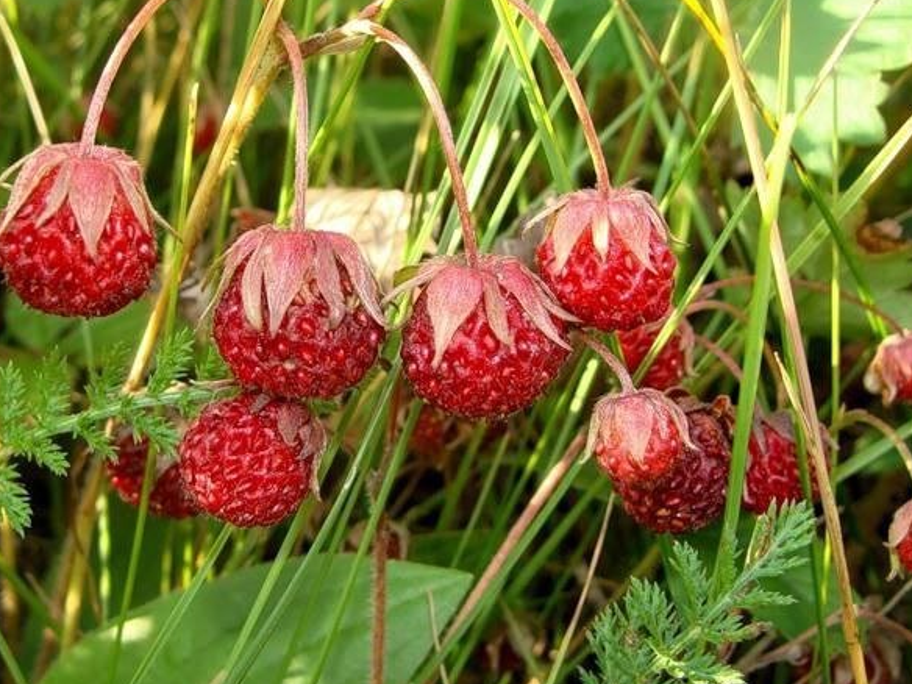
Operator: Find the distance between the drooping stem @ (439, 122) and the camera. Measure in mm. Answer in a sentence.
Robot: The drooping stem @ (439, 122) has a depth from the camera of 184 millimetres.
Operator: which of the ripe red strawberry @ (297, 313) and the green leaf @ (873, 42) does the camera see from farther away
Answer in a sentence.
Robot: Ranking the ripe red strawberry @ (297, 313) and the green leaf @ (873, 42) by depth, the farther comes out as the green leaf.
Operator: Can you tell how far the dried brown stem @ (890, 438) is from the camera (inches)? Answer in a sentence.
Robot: The range from the camera to the dried brown stem @ (890, 438) is 8.3 inches.
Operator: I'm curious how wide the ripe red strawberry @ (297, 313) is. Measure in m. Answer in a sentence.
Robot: From the image, the width of the ripe red strawberry @ (297, 313) is estimated at 0.014 metres.
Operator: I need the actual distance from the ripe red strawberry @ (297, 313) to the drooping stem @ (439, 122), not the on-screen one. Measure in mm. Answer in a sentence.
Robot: The segment joining the ripe red strawberry @ (297, 313) and the drooping stem @ (439, 122) has a length of 20 millimetres.
